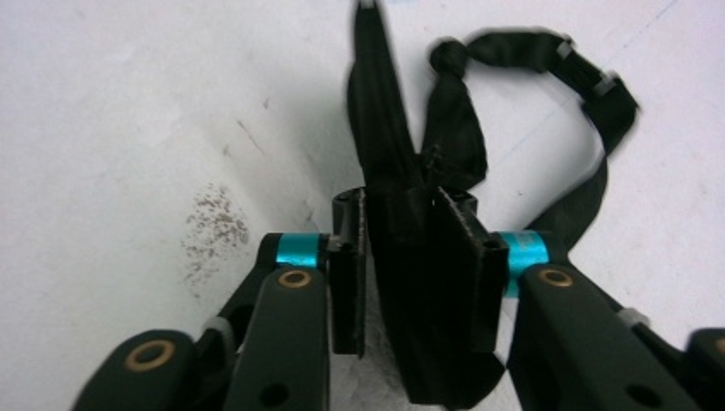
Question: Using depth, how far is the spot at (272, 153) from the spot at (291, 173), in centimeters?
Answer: 0.9 centimeters

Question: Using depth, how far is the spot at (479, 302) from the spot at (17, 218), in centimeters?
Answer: 12.1 centimeters

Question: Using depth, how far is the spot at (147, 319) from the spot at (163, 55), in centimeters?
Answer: 8.7 centimeters

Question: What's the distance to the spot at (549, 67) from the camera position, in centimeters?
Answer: 15.1 centimeters

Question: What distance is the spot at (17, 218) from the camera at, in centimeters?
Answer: 10.0 centimeters

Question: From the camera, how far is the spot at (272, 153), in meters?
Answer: 0.121 meters

